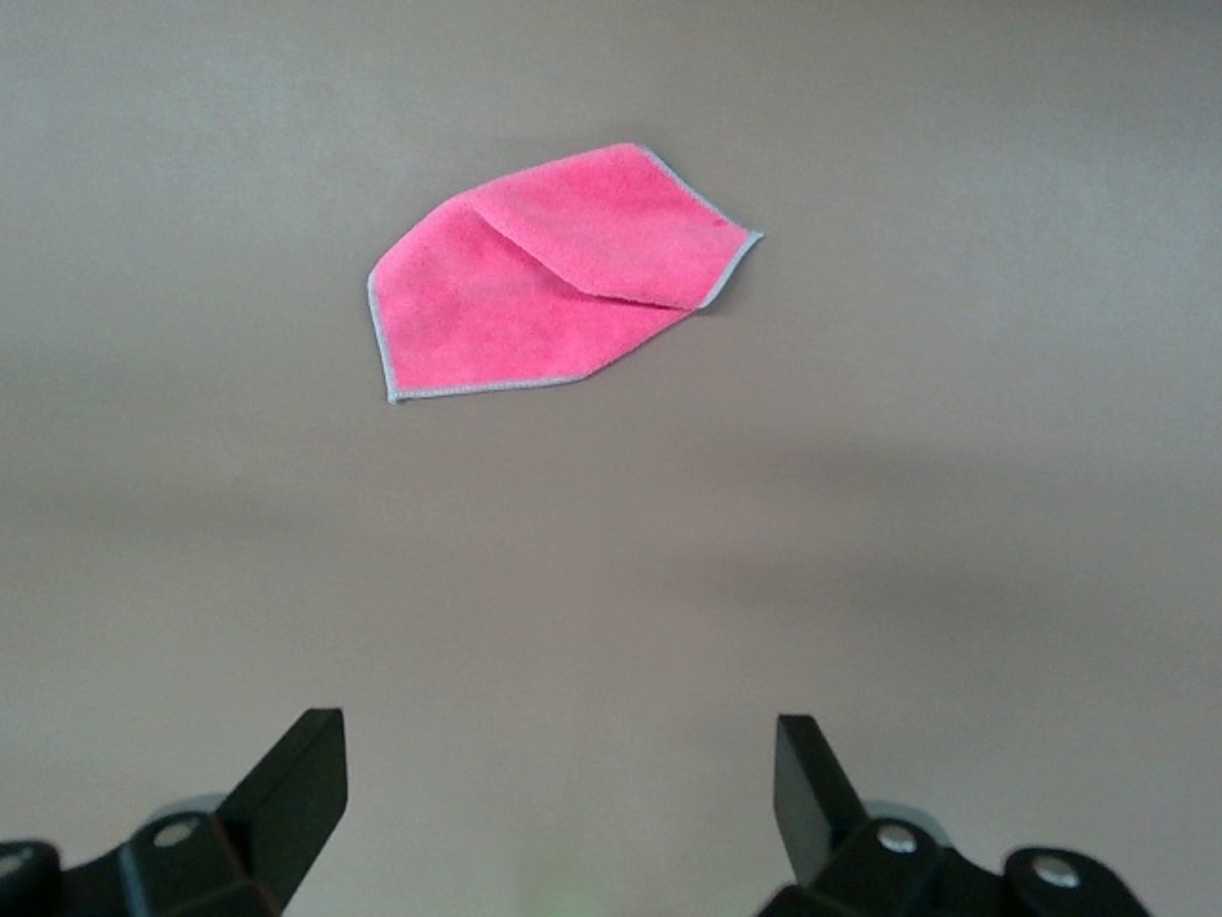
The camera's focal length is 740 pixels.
Grasp planning: width of the pink towel at column 545, row 272? -> 143 mm.
Let me know the depth of the pink towel at column 545, row 272. -> 503 mm.
Could you tell me how long the pink towel at column 545, row 272 is in the real world? -> 258 mm.
